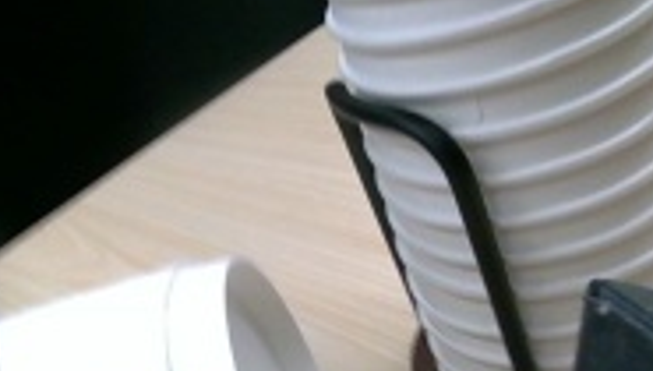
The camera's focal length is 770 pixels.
Pixel (495, 217) and pixel (640, 348): which is further from the camera?
Pixel (495, 217)

Where along the depth axis is pixel (421, 15), counting from the camera, in m?
0.187 meters

Straight-line distance, pixel (555, 323) to pixel (495, 217), in m?
0.041 meters

Work out how far pixel (651, 150) is from the camera's viewpoint. (Unit: m)
0.207 meters

